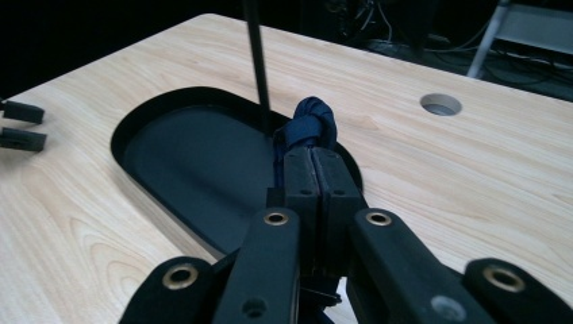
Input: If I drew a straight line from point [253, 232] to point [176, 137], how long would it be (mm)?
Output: My estimate is 322 millimeters.
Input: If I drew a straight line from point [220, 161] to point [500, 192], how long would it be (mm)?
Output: My estimate is 278 millimeters.
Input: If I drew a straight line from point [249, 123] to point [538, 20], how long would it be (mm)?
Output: My estimate is 1463 millimeters.
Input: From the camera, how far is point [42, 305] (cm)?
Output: The camera is 22.8 centimeters from point [42, 305].
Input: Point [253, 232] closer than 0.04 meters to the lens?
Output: no
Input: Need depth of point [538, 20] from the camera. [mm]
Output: Around 1197 millimeters.
